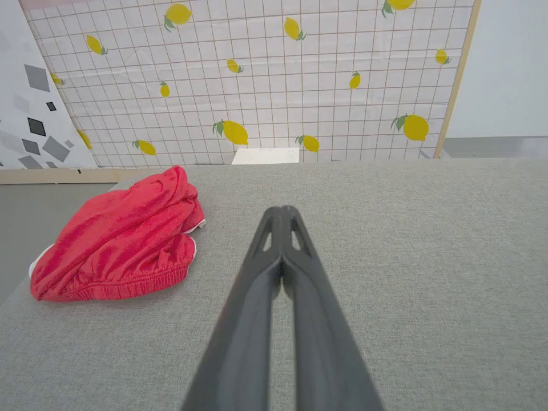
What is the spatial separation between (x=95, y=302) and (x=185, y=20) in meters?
0.763

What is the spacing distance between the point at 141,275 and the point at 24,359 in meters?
0.124

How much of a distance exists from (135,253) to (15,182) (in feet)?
4.507

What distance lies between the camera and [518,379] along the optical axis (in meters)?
0.184

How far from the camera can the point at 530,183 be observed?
13.97 inches

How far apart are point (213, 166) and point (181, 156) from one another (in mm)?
603

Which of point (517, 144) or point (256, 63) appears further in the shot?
point (517, 144)

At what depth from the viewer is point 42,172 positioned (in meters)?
1.105

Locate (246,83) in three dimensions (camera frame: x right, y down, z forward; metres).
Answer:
(-0.084, -0.371, 0.822)

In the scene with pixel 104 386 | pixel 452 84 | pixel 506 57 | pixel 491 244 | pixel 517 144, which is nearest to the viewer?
pixel 104 386

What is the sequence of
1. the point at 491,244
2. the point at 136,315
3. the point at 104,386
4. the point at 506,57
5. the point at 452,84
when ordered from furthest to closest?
the point at 506,57 → the point at 452,84 → the point at 491,244 → the point at 136,315 → the point at 104,386

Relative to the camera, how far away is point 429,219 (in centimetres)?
30.8

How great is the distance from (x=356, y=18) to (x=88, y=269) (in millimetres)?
807

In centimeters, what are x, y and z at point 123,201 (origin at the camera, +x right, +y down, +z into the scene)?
(-13.9, -0.4, 25.4)

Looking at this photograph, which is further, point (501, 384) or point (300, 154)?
point (300, 154)

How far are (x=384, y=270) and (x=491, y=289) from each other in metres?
0.087

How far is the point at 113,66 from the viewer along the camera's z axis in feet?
2.678

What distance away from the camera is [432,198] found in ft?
1.112

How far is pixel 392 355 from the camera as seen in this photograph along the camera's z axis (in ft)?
0.668

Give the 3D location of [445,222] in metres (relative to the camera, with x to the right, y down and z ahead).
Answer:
(0.187, 0.018, 0.304)

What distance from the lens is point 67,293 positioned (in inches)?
9.72

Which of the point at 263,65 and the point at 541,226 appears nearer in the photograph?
the point at 541,226

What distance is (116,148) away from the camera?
100.2cm
